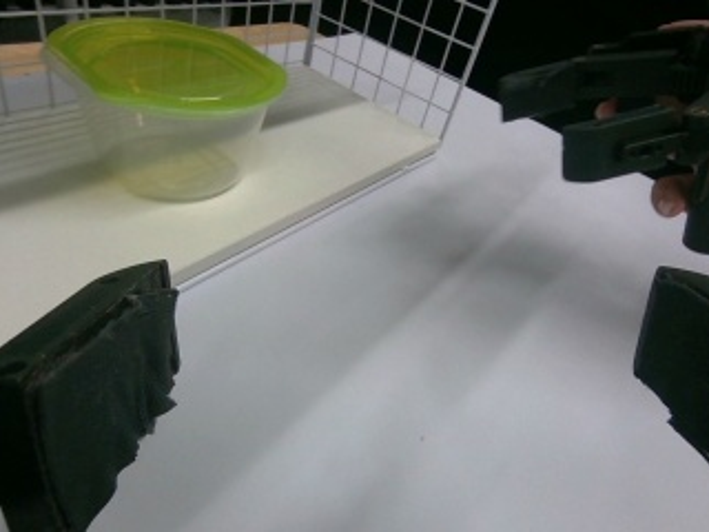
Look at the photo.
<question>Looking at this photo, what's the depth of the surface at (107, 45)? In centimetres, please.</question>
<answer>24.1 cm.</answer>
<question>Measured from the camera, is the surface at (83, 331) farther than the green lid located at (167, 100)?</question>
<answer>No.</answer>
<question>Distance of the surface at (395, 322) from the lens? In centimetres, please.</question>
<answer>25.0 cm.</answer>
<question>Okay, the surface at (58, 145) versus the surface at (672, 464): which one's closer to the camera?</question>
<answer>The surface at (672, 464).</answer>
